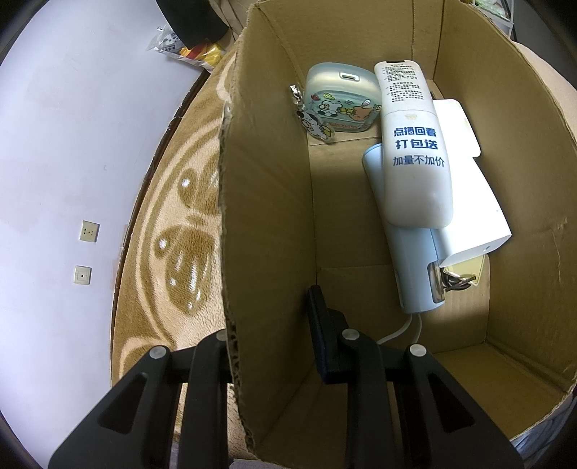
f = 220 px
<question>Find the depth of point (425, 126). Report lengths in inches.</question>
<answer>3.9 inches</answer>
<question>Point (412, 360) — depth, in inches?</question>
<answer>2.4 inches</answer>
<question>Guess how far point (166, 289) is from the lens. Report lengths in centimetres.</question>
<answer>23.4 centimetres</answer>
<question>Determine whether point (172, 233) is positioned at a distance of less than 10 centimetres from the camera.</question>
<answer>No</answer>
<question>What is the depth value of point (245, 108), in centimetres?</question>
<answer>8.0 centimetres</answer>
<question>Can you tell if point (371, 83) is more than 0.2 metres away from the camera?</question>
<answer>No</answer>
